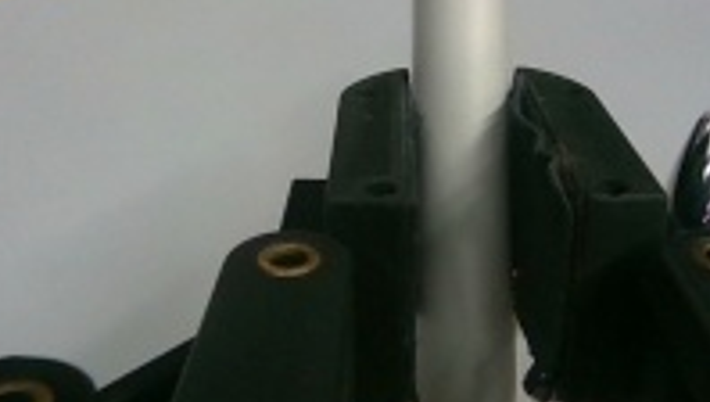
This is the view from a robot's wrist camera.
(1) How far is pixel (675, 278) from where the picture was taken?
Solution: Estimated at 7.0 cm.
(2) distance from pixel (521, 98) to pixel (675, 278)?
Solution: Around 3.3 cm, point to point.
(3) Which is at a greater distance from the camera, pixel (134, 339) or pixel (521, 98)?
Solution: Pixel (134, 339) is deeper.
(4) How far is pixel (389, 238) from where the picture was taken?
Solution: Pixel (389, 238) sits about 7.6 cm away.
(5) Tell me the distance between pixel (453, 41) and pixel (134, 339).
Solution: 14.6 cm or so.
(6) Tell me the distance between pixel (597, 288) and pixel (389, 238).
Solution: 2.1 cm
